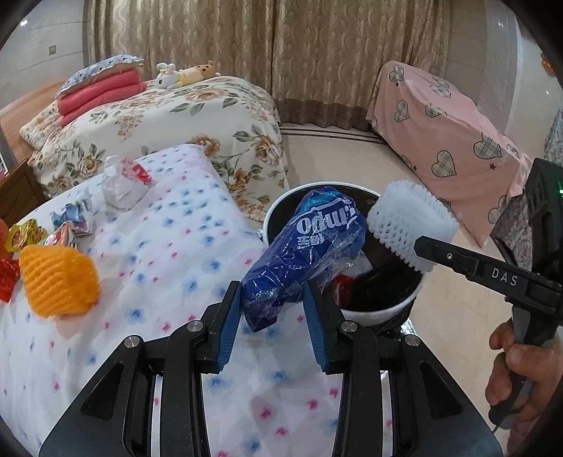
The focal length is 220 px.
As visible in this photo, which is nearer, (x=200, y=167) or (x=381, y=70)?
(x=200, y=167)

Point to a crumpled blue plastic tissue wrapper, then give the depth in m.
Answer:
(306, 250), 0.118 m

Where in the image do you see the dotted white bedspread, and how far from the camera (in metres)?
[169,246], 0.189 metres

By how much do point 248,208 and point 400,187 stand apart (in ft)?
2.660

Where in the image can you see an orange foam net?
(58,280)

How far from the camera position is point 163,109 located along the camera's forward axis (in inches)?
28.00

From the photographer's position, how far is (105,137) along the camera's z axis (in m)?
0.701

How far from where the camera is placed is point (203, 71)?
0.990 metres

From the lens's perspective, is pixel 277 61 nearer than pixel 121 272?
No

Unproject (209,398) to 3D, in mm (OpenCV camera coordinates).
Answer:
(-39, 107, 104)

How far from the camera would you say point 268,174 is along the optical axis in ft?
2.775

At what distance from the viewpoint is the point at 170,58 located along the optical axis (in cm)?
129.3

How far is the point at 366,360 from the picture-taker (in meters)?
0.055

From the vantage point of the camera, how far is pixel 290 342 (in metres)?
0.135

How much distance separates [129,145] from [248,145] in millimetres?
526

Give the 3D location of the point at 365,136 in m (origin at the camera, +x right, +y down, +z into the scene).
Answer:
(0.907, -0.911, 1.812)

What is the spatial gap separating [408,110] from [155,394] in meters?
1.900

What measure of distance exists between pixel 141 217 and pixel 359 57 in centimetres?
214.5

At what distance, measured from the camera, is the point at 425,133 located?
111.6 centimetres

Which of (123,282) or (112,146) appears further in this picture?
(112,146)
